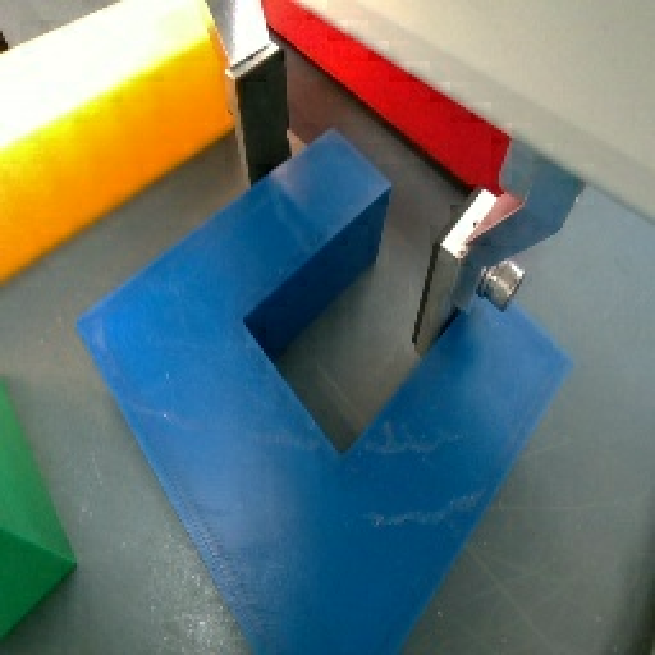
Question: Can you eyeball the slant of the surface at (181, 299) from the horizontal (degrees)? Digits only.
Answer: 1

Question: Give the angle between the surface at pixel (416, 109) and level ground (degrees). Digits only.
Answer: 90

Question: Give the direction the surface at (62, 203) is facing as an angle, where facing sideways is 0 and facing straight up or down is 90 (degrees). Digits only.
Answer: 0

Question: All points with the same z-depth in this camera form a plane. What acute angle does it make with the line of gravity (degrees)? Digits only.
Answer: 57

